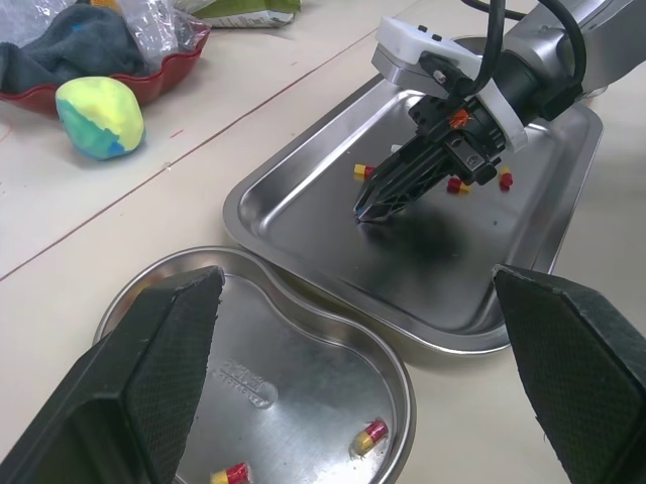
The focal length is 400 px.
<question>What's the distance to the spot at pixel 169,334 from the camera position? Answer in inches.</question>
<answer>2.7 inches or so.</answer>
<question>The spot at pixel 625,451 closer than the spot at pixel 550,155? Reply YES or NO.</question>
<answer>YES</answer>
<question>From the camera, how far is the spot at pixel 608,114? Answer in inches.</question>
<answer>14.8 inches, roughly.</answer>
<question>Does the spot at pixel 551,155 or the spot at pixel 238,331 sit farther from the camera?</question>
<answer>The spot at pixel 551,155 is more distant.</answer>
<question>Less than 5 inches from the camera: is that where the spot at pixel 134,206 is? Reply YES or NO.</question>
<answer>NO</answer>
